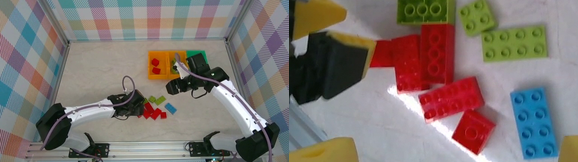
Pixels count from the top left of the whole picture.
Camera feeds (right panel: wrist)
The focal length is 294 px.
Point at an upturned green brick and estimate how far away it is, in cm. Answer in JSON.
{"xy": [426, 9], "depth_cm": 33.0}
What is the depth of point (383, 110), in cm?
35.5
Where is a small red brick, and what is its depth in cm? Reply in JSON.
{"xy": [473, 130], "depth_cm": 29.0}
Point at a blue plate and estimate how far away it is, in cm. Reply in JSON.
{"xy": [534, 123], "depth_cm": 27.0}
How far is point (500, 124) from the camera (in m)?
0.301
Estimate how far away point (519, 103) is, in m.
0.273
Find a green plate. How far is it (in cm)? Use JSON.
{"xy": [514, 42], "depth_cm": 29.2}
